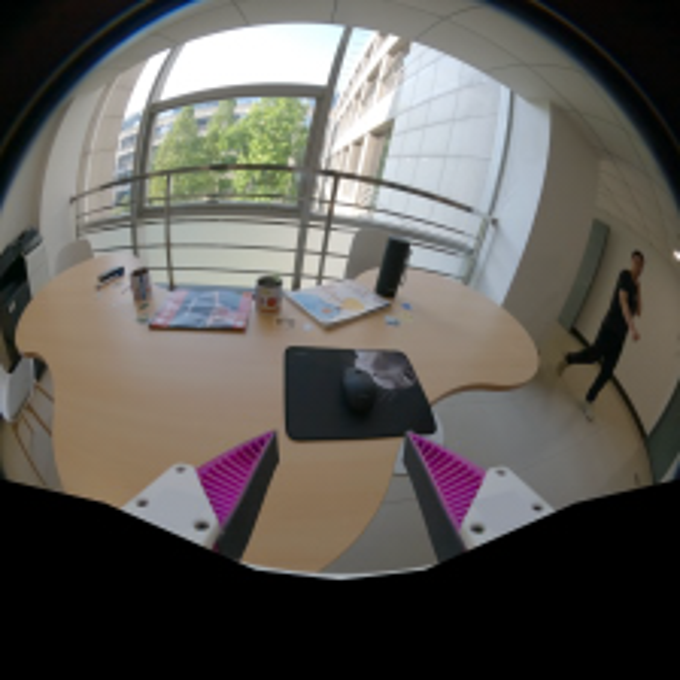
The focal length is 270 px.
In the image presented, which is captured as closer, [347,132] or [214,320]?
[214,320]

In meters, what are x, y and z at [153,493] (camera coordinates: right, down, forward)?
(-0.073, 0.061, 0.069)

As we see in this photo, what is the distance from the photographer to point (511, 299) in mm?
1792

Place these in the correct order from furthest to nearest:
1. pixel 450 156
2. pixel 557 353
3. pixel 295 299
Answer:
pixel 557 353, pixel 450 156, pixel 295 299

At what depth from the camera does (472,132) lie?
1820mm

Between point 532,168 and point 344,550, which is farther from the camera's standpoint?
point 532,168

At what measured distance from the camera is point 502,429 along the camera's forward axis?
149.4 centimetres

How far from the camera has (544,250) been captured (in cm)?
155.9

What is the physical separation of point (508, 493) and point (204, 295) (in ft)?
2.71

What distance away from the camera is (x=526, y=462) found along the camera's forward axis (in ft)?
4.13

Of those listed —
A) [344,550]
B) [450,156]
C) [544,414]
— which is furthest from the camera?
[450,156]

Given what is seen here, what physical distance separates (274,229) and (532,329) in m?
2.44

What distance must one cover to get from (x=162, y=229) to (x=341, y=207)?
1.48 meters

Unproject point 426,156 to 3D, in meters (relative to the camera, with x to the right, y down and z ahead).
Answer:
(0.956, -2.030, 2.314)

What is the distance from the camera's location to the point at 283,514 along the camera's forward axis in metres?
0.31

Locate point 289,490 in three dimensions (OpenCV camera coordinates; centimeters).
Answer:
(-7.4, 22.3, 34.1)

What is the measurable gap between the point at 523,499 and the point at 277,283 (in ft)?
2.30

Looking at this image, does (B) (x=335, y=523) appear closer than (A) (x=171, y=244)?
Yes

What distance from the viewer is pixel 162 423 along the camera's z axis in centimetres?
37.3

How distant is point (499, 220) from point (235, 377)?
7.507 ft

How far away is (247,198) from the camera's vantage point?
171.3 centimetres

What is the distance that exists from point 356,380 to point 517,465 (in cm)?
150.0

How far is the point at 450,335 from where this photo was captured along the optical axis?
794 millimetres
